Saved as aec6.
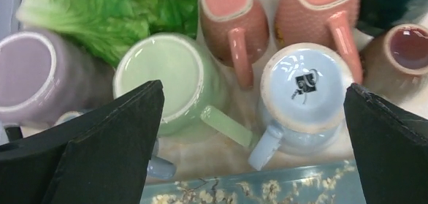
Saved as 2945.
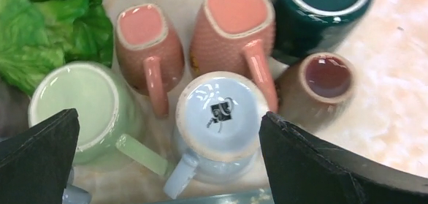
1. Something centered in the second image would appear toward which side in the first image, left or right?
right
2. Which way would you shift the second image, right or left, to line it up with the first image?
right
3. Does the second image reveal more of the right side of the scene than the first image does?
yes
